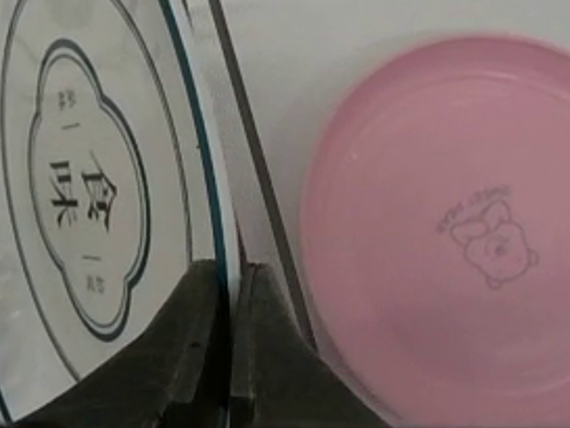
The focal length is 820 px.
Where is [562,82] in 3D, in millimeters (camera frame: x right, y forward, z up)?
(138, 409, 66)

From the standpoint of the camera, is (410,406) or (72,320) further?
(410,406)

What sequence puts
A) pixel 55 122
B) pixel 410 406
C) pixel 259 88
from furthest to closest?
pixel 259 88 > pixel 410 406 > pixel 55 122

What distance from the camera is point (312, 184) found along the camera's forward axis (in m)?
0.37

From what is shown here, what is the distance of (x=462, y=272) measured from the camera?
0.38 m

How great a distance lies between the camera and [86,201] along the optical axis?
7.89 inches

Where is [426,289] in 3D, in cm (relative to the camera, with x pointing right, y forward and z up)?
(6.5, 37.9, -3.4)

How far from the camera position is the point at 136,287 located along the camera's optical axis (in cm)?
19.2

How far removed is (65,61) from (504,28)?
30.0cm

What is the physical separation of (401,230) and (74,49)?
0.23 m

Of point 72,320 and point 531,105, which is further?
point 531,105

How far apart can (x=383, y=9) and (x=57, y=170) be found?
0.26m

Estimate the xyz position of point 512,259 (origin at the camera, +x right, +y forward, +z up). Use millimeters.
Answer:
(107, 390, -21)

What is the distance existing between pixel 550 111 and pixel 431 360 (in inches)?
5.58

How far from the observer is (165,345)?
0.334 feet

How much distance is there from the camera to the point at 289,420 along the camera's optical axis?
7.9 centimetres

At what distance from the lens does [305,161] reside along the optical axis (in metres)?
0.39

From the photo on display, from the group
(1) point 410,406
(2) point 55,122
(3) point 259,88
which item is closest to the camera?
(2) point 55,122

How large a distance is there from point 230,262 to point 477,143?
0.29 metres

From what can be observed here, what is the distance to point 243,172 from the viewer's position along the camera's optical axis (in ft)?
1.26

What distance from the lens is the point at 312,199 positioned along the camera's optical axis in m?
0.37

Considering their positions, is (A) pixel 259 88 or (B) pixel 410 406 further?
(A) pixel 259 88

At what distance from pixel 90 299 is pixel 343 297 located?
175 millimetres
